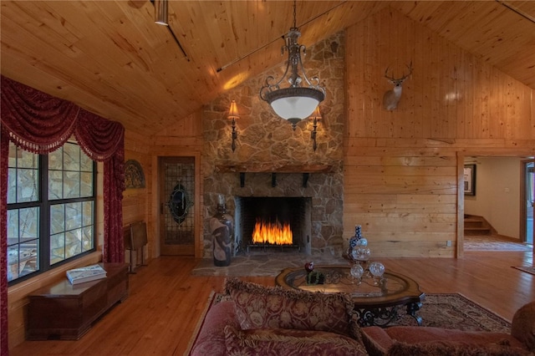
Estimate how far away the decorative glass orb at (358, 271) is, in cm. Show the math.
Endpoints: (358, 263), (358, 281)
Physical size: about 16.9 cm
Size in pixels = 281 - 263 = 18 px
Focal length: about 300 px
Distance = focal length * physical size / size in pixels = 300 * 16.9 / 18 = 281.7 cm
